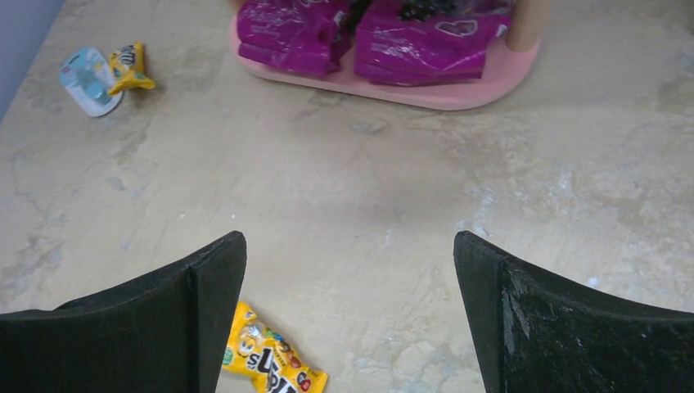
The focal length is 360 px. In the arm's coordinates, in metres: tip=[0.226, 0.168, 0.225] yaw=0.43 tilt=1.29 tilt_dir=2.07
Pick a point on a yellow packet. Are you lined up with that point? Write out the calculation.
Yellow packet: at (261, 358)
Going straight down, the gripper lands at: (408, 298)
Error right in the picture ~ -0.141 m
Error up in the picture ~ -0.054 m
Picture right, in the arm's axes = (cos(yaw), sin(yaw)) = (cos(0.43), sin(0.43)) = (0.909, 0.417)
Picture up, in the arm's axes = (-sin(yaw), cos(yaw)) = (-0.417, 0.909)
Move = error right * picture right + error up * picture up = -0.141 * (0.909, 0.417) + (-0.054) * (-0.417, 0.909) = (-0.106, -0.108) m
Target = tip + move = (0.226, 0.168) + (-0.106, -0.108) = (0.120, 0.060) m
Length of the move = sqrt((-0.106)**2 + (-0.108)**2) = 0.151 m
Lined up (within 0.02 m)? 0.151 >= 0.02, so no
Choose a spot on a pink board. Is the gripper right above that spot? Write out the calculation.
Pink board: at (470, 94)
Going straight down, the gripper lands at: (408, 298)
Error right in the picture ~ 0.082 m
Error up in the picture ~ 0.200 m
Picture right, in the arm's axes = (cos(yaw), sin(yaw)) = (cos(0.43), sin(0.43)) = (0.909, 0.417)
Picture up, in the arm's axes = (-sin(yaw), cos(yaw)) = (-0.417, 0.909)
Move = error right * picture right + error up * picture up = 0.082 * (0.909, 0.417) + 0.200 * (-0.417, 0.909) = (-0.009, 0.216) m
Target = tip + move = (0.226, 0.168) + (-0.009, 0.216) = (0.217, 0.384) m
Length of the move = sqrt((-0.009)**2 + 0.216**2) = 0.216 m
Lined up (within 0.02 m)? 0.216 >= 0.02, so no
